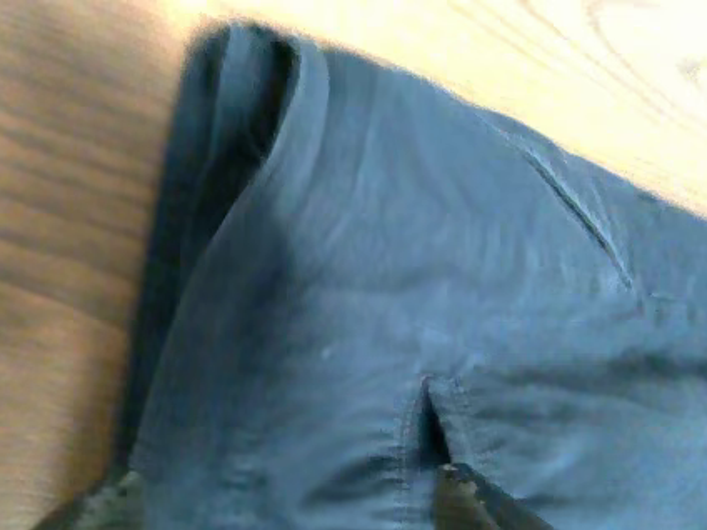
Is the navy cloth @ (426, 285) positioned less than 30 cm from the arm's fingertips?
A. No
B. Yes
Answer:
B
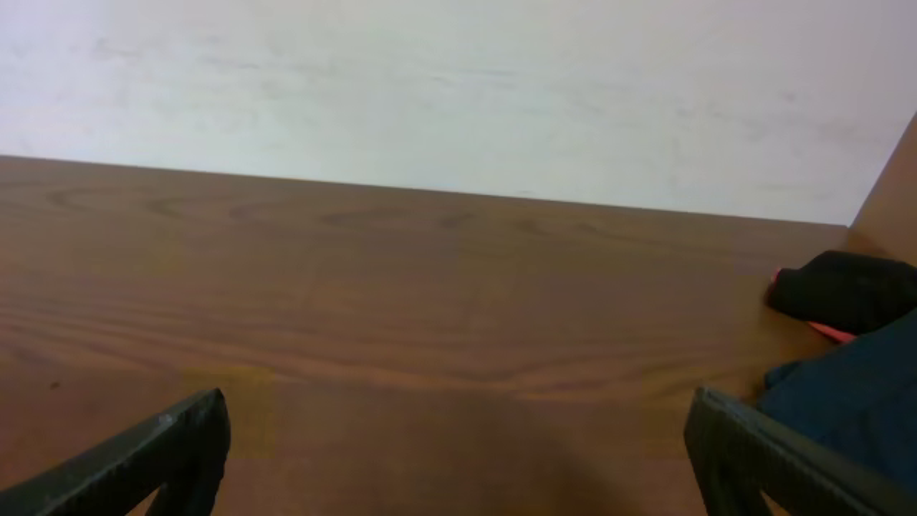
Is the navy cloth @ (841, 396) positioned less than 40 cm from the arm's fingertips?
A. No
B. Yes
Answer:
B
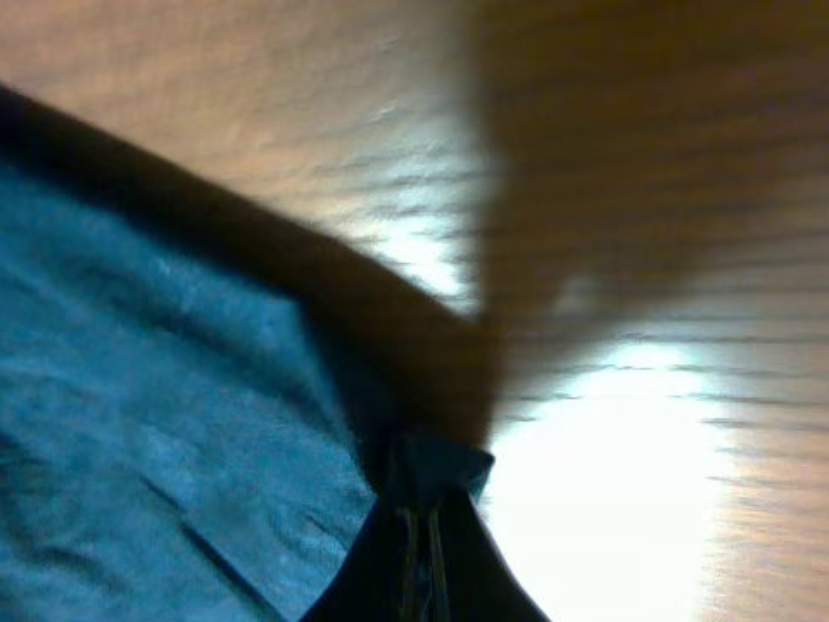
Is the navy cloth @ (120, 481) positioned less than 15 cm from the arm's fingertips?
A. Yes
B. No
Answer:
A
